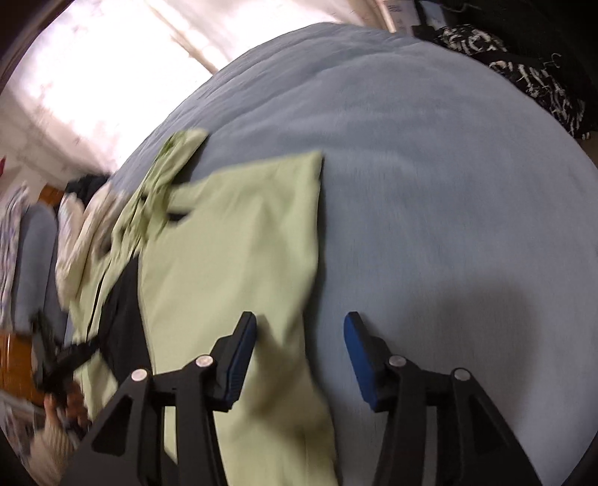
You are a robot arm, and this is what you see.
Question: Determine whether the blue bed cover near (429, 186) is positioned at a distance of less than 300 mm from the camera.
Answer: yes

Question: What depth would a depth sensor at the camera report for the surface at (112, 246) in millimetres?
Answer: 337

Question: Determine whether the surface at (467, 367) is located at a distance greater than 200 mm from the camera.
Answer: no

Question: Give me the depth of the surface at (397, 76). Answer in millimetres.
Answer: 186

